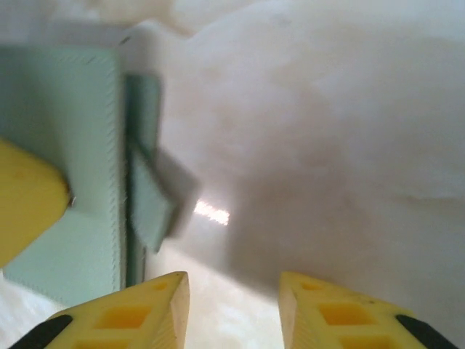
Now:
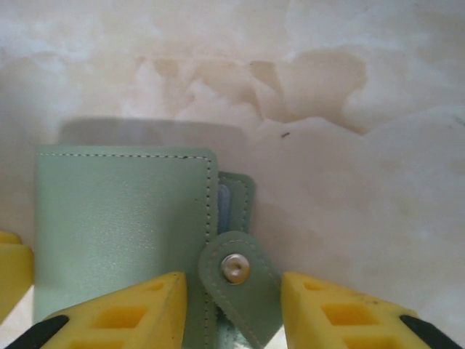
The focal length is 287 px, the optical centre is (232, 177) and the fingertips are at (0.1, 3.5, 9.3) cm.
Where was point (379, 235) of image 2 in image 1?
[203, 146]
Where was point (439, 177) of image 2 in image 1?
[258, 87]
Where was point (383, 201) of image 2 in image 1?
[207, 111]
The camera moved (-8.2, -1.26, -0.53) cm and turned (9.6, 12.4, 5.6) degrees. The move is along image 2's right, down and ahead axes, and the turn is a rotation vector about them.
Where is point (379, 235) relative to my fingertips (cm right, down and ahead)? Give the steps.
Same point in image 1: (203, 146)
Lens distortion: small
Corrected for the turn = (203, 146) rotated by (-9.6, -12.4, -5.6) degrees = (137, 200)
Parallax in x = 137 - 379 = -242 px
Pixels from centre = 137 - 232 = -95 px
Depth = (focal length * move right - pixels from centre * move ahead) / parallax = (287 * (-8.2) - (-95) * (-0.53)) / (-242) = (-2353.4 - 50.35) / (-242) = -2403.75 / (-242) = 9.9 cm
Right of the camera = (x - centre x) * depth / focal length = (379 - 232) * 9.9 / 287 = 5.1 cm
Down from the camera = (y - centre y) * depth / focal length = (235 - 177) * 9.9 / 287 = 2.0 cm
From the fingertips = (right, down, depth) - fingertips = (5.1, 2.0, 9.9) - (0.1, 3.5, 9.3) = (5.0, -1.5, 0.6) cm
Between the fingers? no
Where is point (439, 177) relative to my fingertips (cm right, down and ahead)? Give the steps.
Same point in image 1: (258, 87)
Lens distortion: small
Corrected for the turn = (258, 87) rotated by (-9.6, -12.4, -5.6) degrees = (189, 138)
Parallax in x = 189 - 439 = -250 px
Pixels from centre = 189 - 232 = -43 px
Depth = (focal length * move right - pixels from centre * move ahead) / parallax = (287 * (-8.2) - (-43) * (-0.53)) / (-250) = (-2353.4 - 22.79) / (-250) = -2376.19 / (-250) = 9.5 cm
Right of the camera: about 7.0 cm
Down from the camera: about 0.0 cm
From the fingertips = (right, down, depth) - fingertips = (7.0, 0.0, 9.5) - (0.1, 3.5, 9.3) = (6.9, -3.5, 0.2) cm
Between the fingers? no
